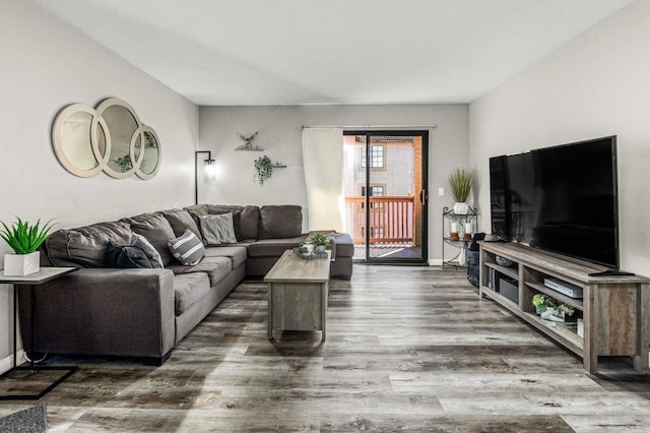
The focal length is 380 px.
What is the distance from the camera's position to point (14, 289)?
7.79ft

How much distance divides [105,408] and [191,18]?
268 centimetres

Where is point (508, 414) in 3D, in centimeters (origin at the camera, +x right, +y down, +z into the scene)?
(95, 103, 197)

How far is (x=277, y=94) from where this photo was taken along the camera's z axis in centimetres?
514

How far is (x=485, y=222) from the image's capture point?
525 cm

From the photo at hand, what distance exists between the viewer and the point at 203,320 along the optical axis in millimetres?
3416

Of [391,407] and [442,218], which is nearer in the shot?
[391,407]

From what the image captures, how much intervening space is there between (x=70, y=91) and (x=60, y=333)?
1.87 m

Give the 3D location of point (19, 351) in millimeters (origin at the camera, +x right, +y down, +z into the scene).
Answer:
(-2048, 903, 2551)

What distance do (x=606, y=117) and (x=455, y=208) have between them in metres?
2.77

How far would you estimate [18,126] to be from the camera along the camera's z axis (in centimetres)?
254

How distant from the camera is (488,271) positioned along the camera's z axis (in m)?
4.08

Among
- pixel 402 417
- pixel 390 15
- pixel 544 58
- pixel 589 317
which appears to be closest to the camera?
pixel 402 417

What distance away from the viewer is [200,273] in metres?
3.30

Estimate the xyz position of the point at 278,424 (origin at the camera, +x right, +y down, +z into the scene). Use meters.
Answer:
(-0.23, 1.04, 1.90)

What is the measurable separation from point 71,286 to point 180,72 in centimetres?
267

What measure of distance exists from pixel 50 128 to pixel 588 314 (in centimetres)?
396

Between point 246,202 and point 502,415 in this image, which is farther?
point 246,202

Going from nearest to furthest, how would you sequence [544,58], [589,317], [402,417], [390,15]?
[402,417] < [589,317] < [390,15] < [544,58]

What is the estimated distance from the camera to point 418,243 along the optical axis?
257 inches

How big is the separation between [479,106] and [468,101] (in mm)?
283

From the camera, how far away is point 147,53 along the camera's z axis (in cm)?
363

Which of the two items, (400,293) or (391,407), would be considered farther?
(400,293)
